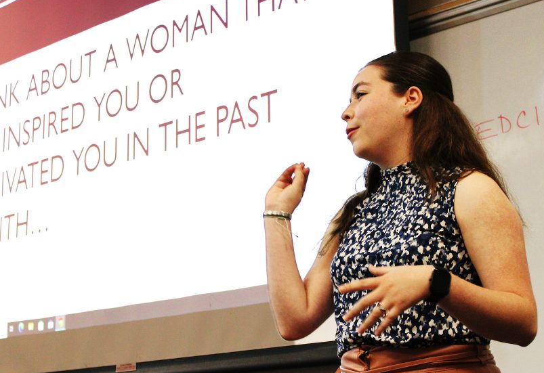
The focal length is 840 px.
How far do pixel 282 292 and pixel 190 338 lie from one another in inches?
49.6

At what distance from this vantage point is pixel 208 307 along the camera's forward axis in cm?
240

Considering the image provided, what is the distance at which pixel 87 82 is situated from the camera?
2929mm

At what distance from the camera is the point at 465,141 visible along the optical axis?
118 cm

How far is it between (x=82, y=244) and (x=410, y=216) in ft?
5.99

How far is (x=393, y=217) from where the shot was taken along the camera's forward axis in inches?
45.3

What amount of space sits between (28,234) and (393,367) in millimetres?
2125

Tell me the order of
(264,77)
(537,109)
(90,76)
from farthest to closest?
(90,76), (264,77), (537,109)

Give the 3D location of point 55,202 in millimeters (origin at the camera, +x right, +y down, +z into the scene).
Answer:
(-746, 54, 2878)

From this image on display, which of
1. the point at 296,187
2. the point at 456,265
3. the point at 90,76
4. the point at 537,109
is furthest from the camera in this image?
the point at 90,76

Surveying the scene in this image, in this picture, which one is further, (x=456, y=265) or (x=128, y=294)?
(x=128, y=294)

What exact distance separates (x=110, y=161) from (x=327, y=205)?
3.01 feet

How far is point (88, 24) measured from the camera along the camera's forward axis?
3000mm

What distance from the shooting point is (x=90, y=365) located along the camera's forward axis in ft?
8.69

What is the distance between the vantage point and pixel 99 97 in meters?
2.88

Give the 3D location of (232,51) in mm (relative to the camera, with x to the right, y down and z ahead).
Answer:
(-121, -409, 2534)

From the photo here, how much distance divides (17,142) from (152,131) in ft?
2.18

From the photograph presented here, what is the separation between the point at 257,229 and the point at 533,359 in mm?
798

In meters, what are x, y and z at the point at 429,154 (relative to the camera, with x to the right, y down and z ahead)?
(0.22, -0.04, 1.17)

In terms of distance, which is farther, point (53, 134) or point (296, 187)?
point (53, 134)

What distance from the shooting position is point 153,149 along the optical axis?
8.76 ft

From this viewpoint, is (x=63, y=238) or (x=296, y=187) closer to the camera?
(x=296, y=187)

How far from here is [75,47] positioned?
3006 mm
